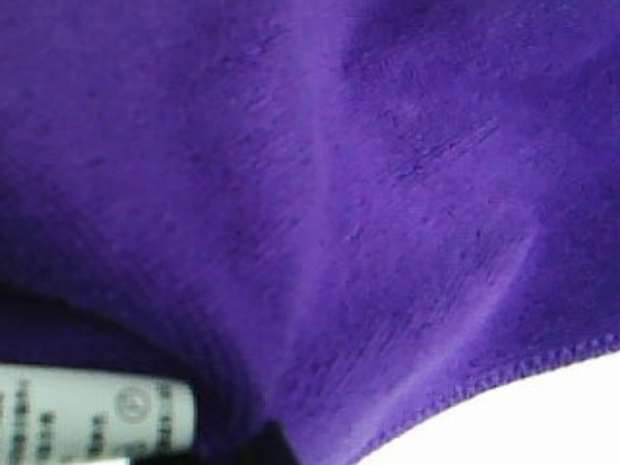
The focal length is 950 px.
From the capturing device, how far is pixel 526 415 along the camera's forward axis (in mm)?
266

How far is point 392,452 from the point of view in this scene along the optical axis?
9.38 inches

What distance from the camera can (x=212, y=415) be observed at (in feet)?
0.389

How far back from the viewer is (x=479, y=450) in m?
0.258

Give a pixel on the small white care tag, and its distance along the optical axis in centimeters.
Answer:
[70,421], 9.7 centimeters

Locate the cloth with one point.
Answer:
(229,72)

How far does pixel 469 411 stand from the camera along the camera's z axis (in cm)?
25.2
